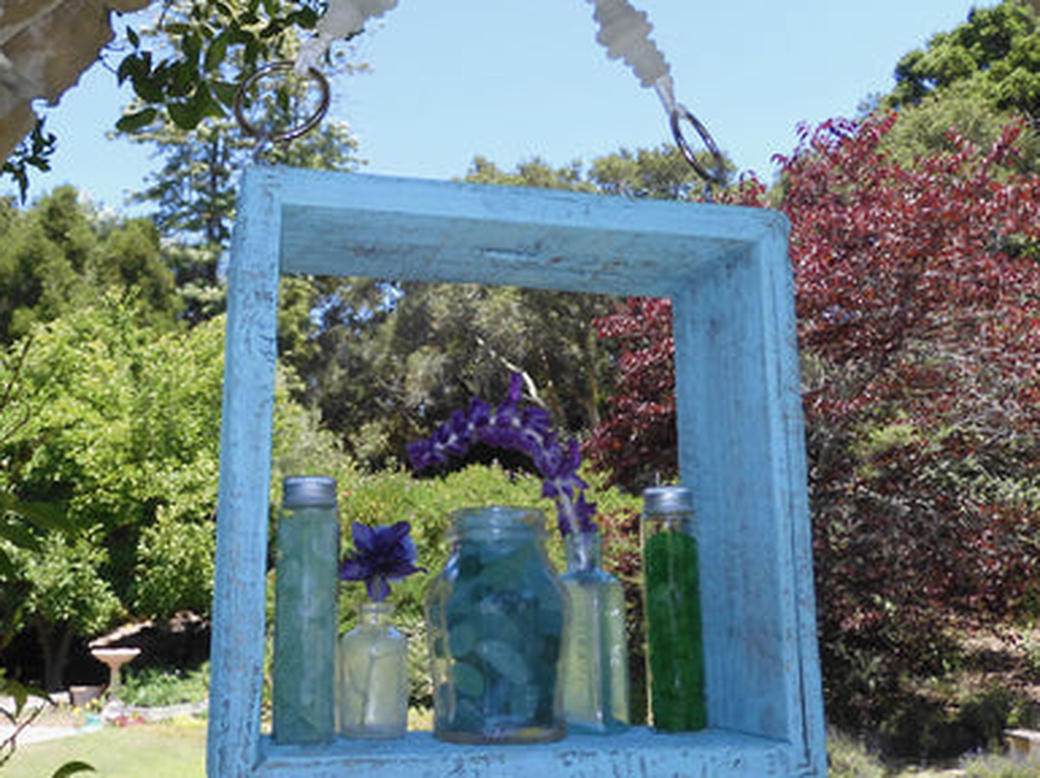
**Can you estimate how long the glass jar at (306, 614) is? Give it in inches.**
5.5 in

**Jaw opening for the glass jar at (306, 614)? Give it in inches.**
1.2 in

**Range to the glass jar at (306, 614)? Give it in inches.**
30.2 in

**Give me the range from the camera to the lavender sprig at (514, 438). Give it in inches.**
35.4 in

